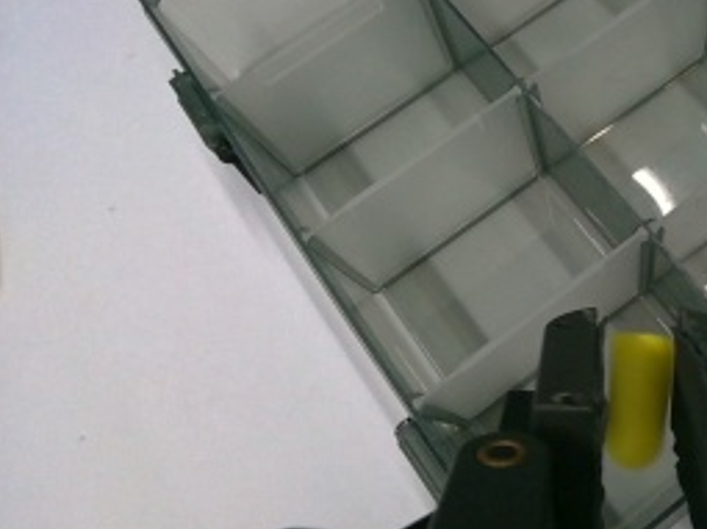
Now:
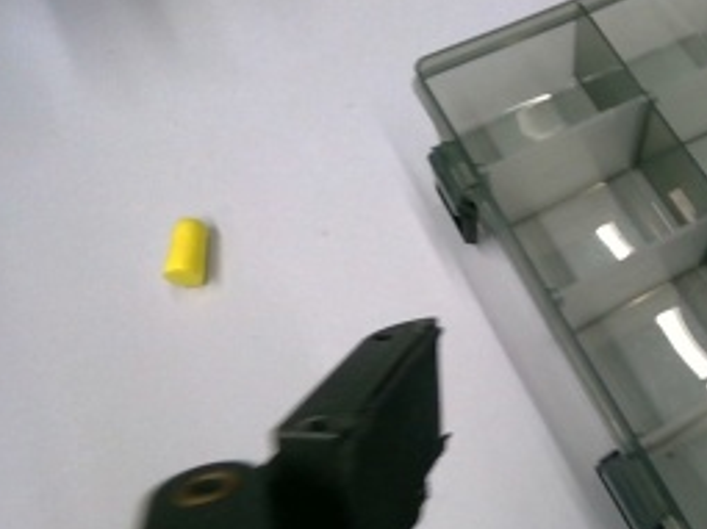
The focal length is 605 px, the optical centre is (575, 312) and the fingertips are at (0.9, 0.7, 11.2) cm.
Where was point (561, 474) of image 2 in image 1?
[390, 448]
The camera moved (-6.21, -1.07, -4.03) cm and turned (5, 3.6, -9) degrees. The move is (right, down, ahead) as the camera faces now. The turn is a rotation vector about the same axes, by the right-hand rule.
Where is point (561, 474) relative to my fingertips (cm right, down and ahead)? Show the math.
Same point in image 1: (390, 448)
Lens distortion: small
With the camera's turn undone = (390, 448) rotated by (-5, -3.6, 9) degrees = (319, 473)
Shift in x = 319 - 561 = -242 px
Pixels from centre = 319 - 575 = -256 px
Depth = (focal length * move right - pixels from centre * move ahead) / shift = (605 * (-6.21) - (-256) * (-4.03)) / (-242) = (-3757.05 - 1031.68) / (-242) = -4788.73 / (-242) = 19.8 cm
Right of the camera = (x - centre x) * depth / focal length = (561 - 575) * 19.8 / 605 = -0.5 cm
Down from the camera = (y - centre y) * depth / focal length = (474 - 312) * 19.8 / 605 = 5.3 cm
From the fingertips = (right, down, depth) - fingertips = (-0.5, 5.3, 19.8) - (0.9, 0.7, 11.2) = (-1.4, 4.6, 8.6) cm
Between the fingers? no
